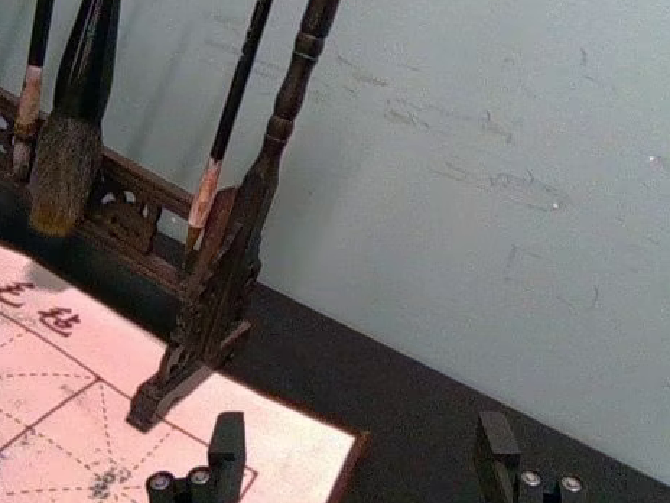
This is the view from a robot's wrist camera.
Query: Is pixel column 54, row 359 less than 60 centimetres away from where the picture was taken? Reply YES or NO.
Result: YES
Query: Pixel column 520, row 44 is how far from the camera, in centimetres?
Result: 35.3 centimetres
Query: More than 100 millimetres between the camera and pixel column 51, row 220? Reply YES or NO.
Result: YES
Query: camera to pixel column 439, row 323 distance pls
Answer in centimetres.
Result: 42.3 centimetres
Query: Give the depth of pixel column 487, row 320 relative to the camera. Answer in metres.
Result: 0.412 metres
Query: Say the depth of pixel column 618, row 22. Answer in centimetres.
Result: 33.4 centimetres
